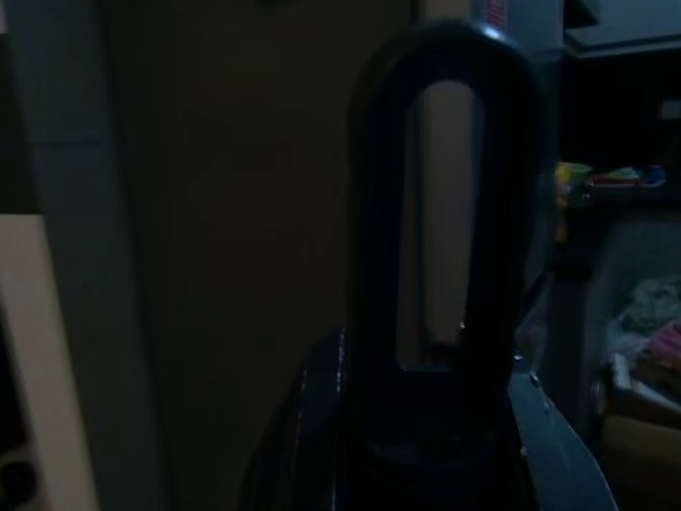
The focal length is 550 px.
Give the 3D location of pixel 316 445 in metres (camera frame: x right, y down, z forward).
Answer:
(-0.003, 0.024, 0.068)

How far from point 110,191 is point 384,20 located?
0.455m

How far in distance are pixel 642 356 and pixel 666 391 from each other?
0.322 ft

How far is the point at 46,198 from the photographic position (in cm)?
70.3

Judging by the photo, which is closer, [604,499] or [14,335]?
[604,499]

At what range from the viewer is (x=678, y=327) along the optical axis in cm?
141.5

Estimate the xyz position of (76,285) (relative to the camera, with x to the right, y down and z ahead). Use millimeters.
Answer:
(-350, 41, 746)

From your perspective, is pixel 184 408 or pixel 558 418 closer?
pixel 558 418

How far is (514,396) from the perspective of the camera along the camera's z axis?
2.96 inches

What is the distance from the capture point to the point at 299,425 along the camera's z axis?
0.233 ft

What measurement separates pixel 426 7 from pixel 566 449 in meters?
0.529

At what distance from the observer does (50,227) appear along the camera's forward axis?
28.00 inches

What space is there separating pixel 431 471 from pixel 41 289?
0.776 m

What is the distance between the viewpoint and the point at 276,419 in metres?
0.075

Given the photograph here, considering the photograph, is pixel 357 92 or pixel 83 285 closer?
pixel 357 92

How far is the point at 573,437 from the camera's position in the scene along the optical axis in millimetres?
72

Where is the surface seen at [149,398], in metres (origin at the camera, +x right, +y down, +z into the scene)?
(-0.292, 0.218, 0.853)

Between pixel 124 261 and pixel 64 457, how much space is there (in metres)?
0.297

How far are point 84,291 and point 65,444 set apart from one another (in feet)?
0.755

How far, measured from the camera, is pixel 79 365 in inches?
29.81

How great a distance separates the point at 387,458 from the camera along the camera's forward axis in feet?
0.226
